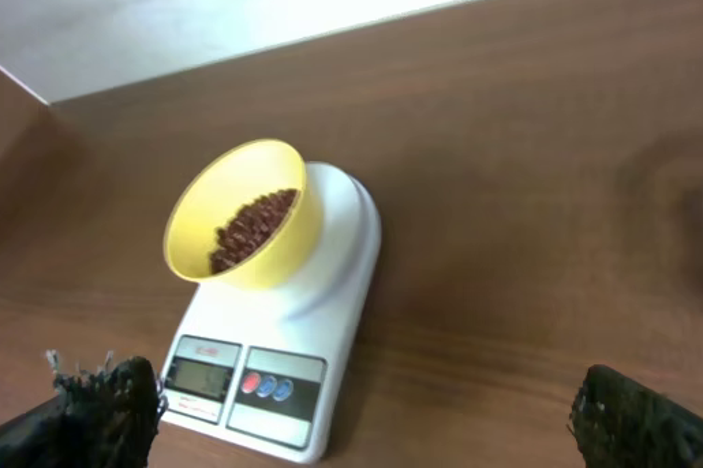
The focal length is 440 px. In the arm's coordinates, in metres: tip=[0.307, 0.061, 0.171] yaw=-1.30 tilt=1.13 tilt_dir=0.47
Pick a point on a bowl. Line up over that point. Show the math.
Bowl: at (258, 168)
Going straight down, the gripper lands: below the image
Gap right in the image ≈ -0.147 m
Gap up in the image ≈ 0.221 m
Image right, in the arm's axes = (cos(yaw), sin(yaw)) = (cos(-1.30), sin(-1.30)) = (0.267, -0.964)
Image up, in the arm's axes = (-sin(yaw), cos(yaw)) = (0.964, 0.267)
Move = gap right × image right + gap up × image up = -0.147 × (0.267, -0.964) + 0.221 × (0.964, 0.267) = (0.174, 0.201) m
New position = tip + move = (0.307, 0.061) + (0.174, 0.201) = (0.481, 0.262) m
Length of the move = √(0.174² + 0.201²) = 0.266 m
Already lined up (within 0.02 m)? 0.266 ≥ 0.02, so no
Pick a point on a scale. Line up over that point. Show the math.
Scale: at (261, 343)
Going straight down, the gripper lands: below the image
Gap right in the image ≈ -0.153 m
Gap up in the image ≈ 0.094 m
Image right, in the arm's axes = (cos(yaw), sin(yaw)) = (cos(-1.30), sin(-1.30)) = (0.267, -0.964)
Image up, in the arm's axes = (-sin(yaw), cos(yaw)) = (0.964, 0.267)
Move = gap right × image right + gap up × image up = -0.153 × (0.267, -0.964) + 0.094 × (0.964, 0.267) = (0.050, 0.173) m
New position = tip + move = (0.307, 0.061) + (0.050, 0.173) = (0.357, 0.234) m
Length of the move = √(0.050² + 0.173²) = 0.180 m
Already lined up (within 0.02 m)? 0.180 ≥ 0.02, so no
